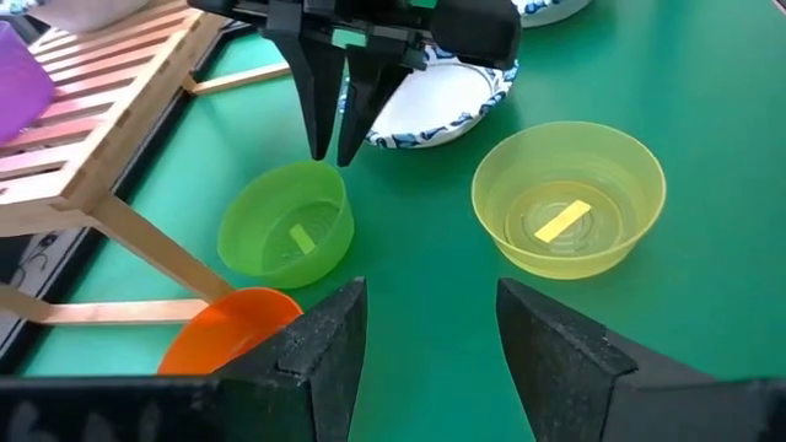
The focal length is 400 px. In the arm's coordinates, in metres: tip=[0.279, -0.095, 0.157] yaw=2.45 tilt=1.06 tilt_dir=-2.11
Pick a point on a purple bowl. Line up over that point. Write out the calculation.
Purple bowl: at (26, 81)
Going straight down, the gripper lands at: (488, 440)
Offset right in the picture: about -0.267 m
Offset up in the picture: about 0.192 m
Picture right, in the arm's axes = (cos(yaw), sin(yaw)) = (cos(2.45), sin(2.45)) = (-0.770, 0.638)
Picture up, in the arm's axes = (-sin(yaw), cos(yaw)) = (-0.638, -0.770)
Move = offset right * picture right + offset up * picture up = -0.267 * (-0.770, 0.638) + 0.192 * (-0.638, -0.770) = (0.083, -0.318) m
Target = tip + move = (0.279, -0.095) + (0.083, -0.318) = (0.362, -0.413) m
Length of the move = sqrt(0.083^2 + (-0.318)^2) = 0.329 m
Already lined up (within 0.02 m)? 0.329 >= 0.02, so no
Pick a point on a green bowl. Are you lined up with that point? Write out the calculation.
Green bowl: at (287, 222)
Going straight down, the gripper lands at: (488, 440)
Offset right in the picture: about -0.165 m
Offset up in the picture: about 0.197 m
Picture right, in the arm's axes = (cos(yaw), sin(yaw)) = (cos(2.45), sin(2.45)) = (-0.770, 0.638)
Picture up, in the arm's axes = (-sin(yaw), cos(yaw)) = (-0.638, -0.770)
Move = offset right * picture right + offset up * picture up = -0.165 * (-0.770, 0.638) + 0.197 * (-0.638, -0.770) = (0.001, -0.257) m
Target = tip + move = (0.279, -0.095) + (0.001, -0.257) = (0.280, -0.352) m
Length of the move = sqrt(0.001^2 + (-0.257)^2) = 0.257 m
Lined up (within 0.02 m)? 0.257 >= 0.02, so no
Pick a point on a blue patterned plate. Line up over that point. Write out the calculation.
Blue patterned plate: at (448, 93)
Going straight down, the gripper lands at: (488, 440)
Offset right in the picture: about 0.008 m, after correcting for the viewing angle (in raw pixels, the point is left of the landing spot)
Offset up in the picture: about 0.338 m
Picture right, in the arm's axes = (cos(yaw), sin(yaw)) = (cos(2.45), sin(2.45)) = (-0.770, 0.638)
Picture up, in the arm's axes = (-sin(yaw), cos(yaw)) = (-0.638, -0.770)
Move = offset right * picture right + offset up * picture up = 0.008 * (-0.770, 0.638) + 0.338 * (-0.638, -0.770) = (-0.222, -0.255) m
Target = tip + move = (0.279, -0.095) + (-0.222, -0.255) = (0.057, -0.350) m
Length of the move = sqrt((-0.222)^2 + (-0.255)^2) = 0.338 m
Already lined up (within 0.02 m)? 0.338 >= 0.02, so no
